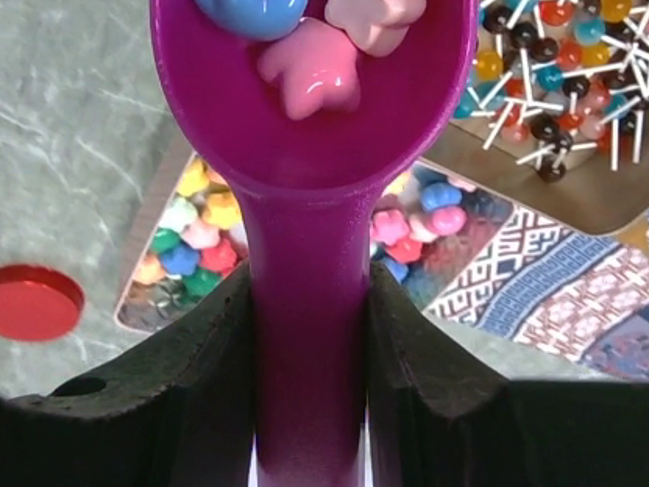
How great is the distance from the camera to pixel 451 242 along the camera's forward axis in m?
0.37

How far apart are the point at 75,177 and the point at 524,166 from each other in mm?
247

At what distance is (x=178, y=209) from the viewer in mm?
334

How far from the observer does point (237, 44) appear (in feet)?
0.38

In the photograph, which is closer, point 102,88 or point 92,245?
point 102,88

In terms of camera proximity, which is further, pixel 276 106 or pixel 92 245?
pixel 92 245

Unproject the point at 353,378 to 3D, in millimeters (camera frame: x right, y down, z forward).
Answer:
(6, 26, 121)

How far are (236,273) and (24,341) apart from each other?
33.3 cm

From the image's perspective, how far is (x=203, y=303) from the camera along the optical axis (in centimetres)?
11.2

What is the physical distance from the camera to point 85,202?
345mm

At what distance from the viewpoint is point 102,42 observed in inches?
10.93

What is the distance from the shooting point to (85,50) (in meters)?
0.28

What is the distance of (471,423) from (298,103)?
83mm

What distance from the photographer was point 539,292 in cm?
46.1

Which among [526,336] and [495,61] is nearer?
[495,61]

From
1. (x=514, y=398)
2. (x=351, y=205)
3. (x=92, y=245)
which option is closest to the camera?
(x=514, y=398)

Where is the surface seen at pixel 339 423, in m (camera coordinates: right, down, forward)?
(0.003, 0.035, 0.123)

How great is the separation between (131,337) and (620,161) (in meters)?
0.34

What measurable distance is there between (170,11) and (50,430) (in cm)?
8.0

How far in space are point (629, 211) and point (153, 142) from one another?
25.7 centimetres

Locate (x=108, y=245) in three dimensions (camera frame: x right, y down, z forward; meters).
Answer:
(-0.130, 0.001, 0.373)

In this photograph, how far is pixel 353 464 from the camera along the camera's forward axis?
128 millimetres

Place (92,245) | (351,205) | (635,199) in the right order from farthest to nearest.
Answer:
(92,245) → (635,199) → (351,205)
